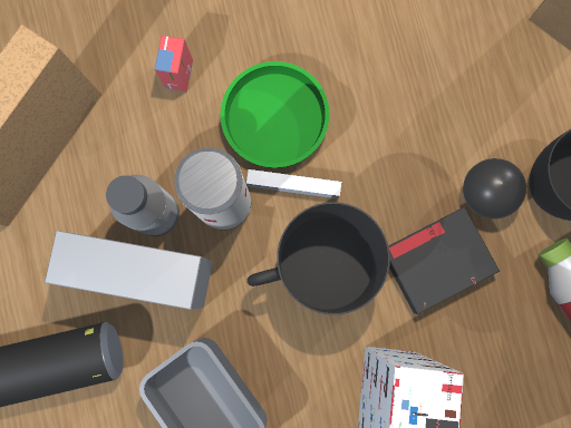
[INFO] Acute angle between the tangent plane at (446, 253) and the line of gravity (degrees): 90 deg
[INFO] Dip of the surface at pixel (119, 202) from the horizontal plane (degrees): 0 deg
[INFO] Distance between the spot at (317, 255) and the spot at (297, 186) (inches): 2.7 inches
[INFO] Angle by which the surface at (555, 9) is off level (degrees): 90 deg
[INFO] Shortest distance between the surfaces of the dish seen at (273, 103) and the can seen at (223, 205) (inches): 0.7 inches
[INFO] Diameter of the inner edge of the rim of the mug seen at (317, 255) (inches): 3.6 inches
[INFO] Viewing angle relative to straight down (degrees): 7 deg
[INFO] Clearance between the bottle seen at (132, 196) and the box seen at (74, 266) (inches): 0.5 inches
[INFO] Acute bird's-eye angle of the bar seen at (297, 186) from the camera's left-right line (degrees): 8 deg
